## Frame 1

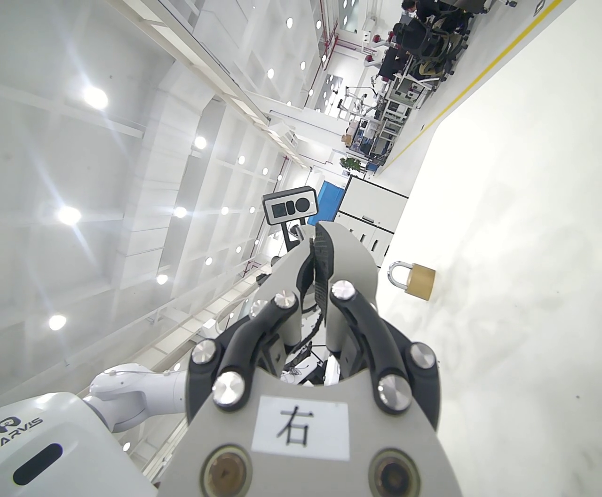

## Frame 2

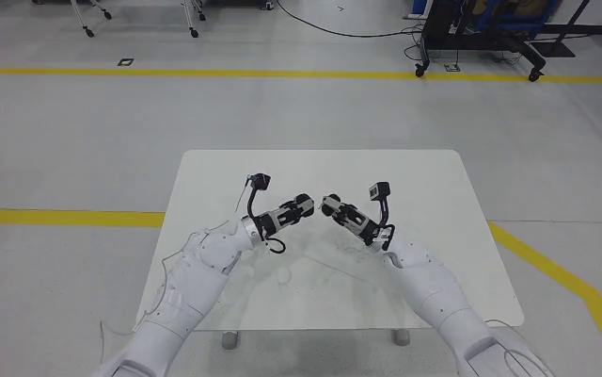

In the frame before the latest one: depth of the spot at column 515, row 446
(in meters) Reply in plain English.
Estimated at 0.12 meters.

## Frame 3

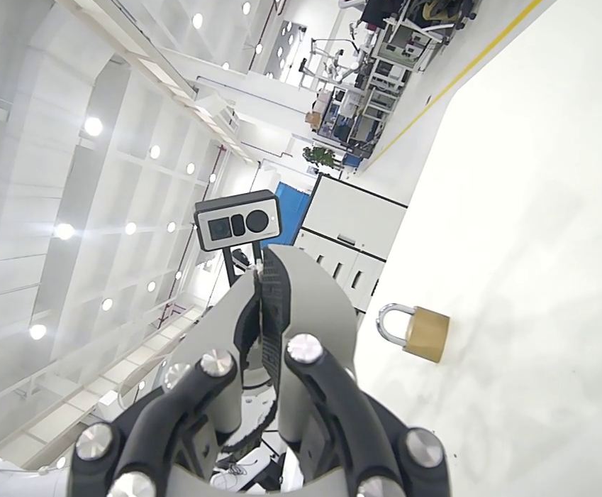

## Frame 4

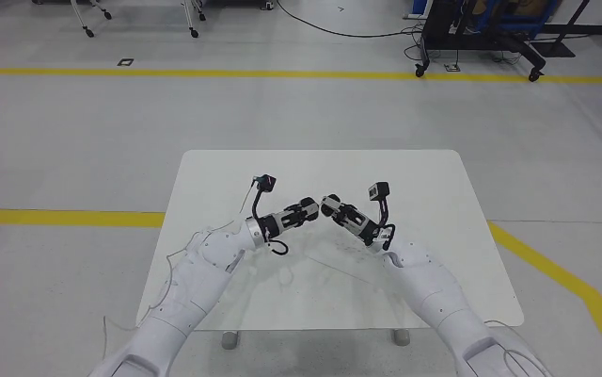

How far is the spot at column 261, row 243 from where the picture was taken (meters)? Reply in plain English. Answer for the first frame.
It's about 6.85 meters away.

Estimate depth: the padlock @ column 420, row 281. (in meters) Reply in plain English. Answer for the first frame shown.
It's roughly 0.31 meters from the lens.

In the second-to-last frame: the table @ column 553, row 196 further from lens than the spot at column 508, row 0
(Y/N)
N.

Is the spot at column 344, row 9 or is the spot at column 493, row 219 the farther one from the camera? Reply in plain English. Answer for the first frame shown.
Probably the spot at column 344, row 9.

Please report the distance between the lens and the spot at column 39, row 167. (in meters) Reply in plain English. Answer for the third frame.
Estimated at 3.06 meters.

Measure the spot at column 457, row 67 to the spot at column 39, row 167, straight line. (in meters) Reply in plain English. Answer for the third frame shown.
I get 4.42 meters.

